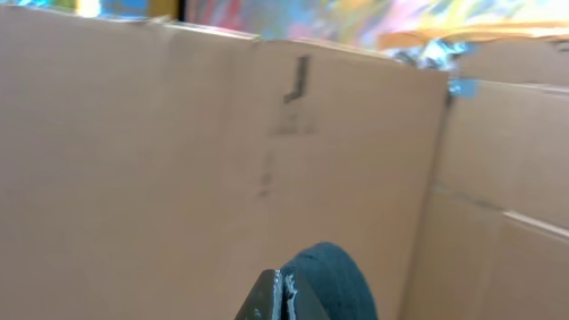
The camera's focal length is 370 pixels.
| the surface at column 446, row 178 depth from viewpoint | 99 cm |
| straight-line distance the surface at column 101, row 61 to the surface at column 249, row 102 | 20 cm |
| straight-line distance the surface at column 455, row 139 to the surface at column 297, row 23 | 76 cm |
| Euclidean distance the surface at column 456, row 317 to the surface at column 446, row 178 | 37 cm |
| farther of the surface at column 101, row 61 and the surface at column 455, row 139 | the surface at column 455, row 139 |
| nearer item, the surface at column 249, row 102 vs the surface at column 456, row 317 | the surface at column 249, row 102 |
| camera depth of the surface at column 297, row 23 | 140 cm |
